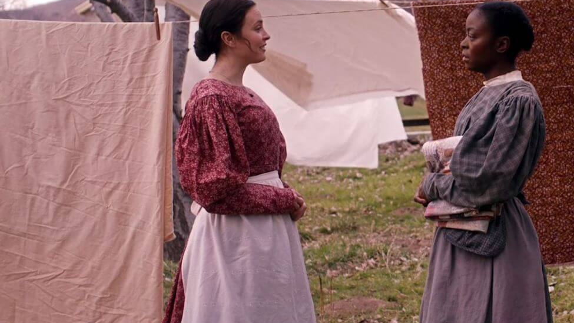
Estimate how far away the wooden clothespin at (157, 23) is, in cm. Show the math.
Edges: (155, 7), (159, 40)
Physical size ≈ 14.5 cm
Apparent size = √((159 - 155)² + (40 - 7)²) = 33 px
Focal length ≈ 870 px
Depth = focal length × physical size / apparent size = 870 × 14.5 / 33 = 382.3 cm
